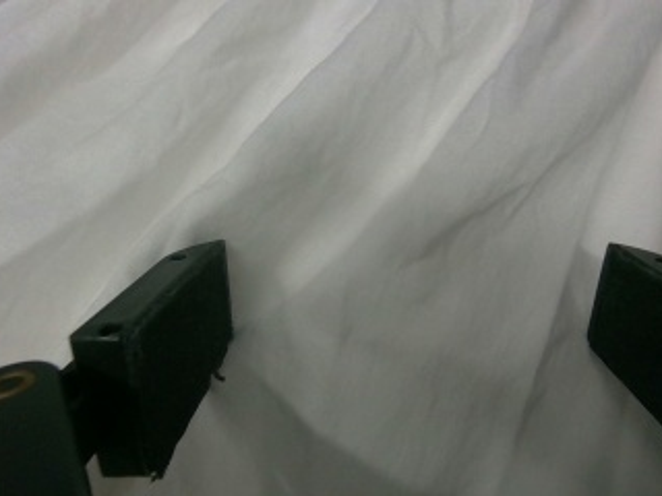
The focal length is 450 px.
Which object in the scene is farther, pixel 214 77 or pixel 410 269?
pixel 214 77

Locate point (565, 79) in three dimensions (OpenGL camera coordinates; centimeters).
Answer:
(8.1, 5.8, -14.8)

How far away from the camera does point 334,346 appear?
10.4 cm

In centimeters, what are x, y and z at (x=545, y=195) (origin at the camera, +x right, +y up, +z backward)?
(6.8, 1.7, -13.8)

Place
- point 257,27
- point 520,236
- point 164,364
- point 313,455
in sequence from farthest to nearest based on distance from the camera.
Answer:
point 257,27 → point 520,236 → point 313,455 → point 164,364

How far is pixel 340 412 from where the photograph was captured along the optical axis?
0.318 ft

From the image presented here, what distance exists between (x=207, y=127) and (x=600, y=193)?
12.9 centimetres

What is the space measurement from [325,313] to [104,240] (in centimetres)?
7.9

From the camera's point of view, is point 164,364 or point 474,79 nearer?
point 164,364

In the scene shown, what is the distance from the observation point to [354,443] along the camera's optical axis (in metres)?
0.095

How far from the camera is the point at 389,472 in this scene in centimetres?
9.3

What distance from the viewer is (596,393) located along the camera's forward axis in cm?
11.1

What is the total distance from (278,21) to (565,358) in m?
0.146

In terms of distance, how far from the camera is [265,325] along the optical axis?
11.0cm

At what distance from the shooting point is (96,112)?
0.518 ft

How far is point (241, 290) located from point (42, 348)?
0.063 metres

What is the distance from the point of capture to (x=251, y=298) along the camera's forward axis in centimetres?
11.8

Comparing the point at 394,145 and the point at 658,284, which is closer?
the point at 658,284

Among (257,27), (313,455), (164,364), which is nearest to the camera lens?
(164,364)

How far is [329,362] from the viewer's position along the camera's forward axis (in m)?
0.102

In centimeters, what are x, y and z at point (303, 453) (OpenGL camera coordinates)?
(-0.6, -4.4, -9.7)

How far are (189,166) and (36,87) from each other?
63 mm
